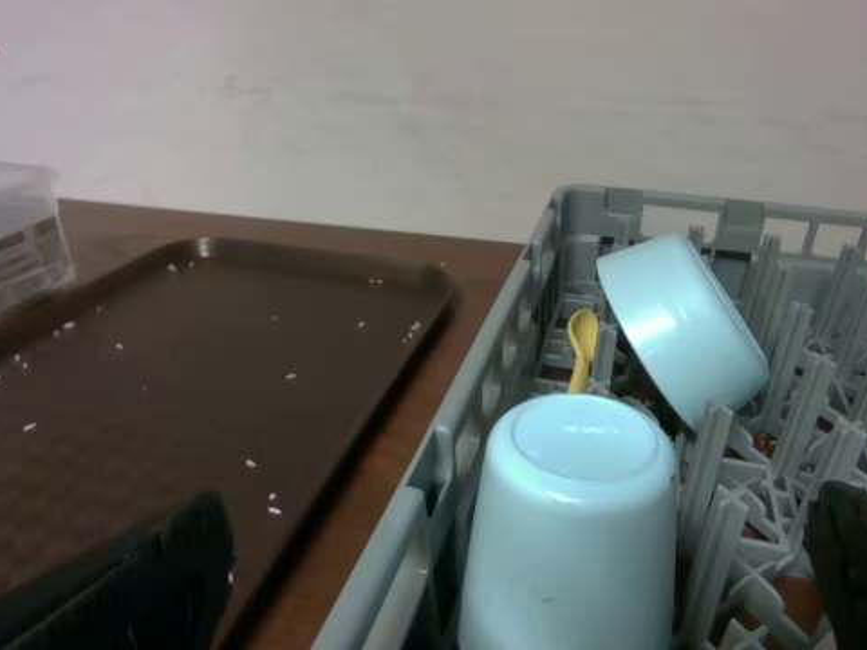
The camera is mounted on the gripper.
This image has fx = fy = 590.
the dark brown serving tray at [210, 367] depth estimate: 414 mm
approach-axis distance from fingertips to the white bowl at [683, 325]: 188 mm
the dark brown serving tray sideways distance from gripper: left 213 mm
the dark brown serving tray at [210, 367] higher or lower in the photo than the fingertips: higher
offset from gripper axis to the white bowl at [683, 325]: right 84 mm; down 49 mm
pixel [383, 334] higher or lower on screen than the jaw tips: higher
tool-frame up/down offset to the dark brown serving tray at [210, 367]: down 130 mm
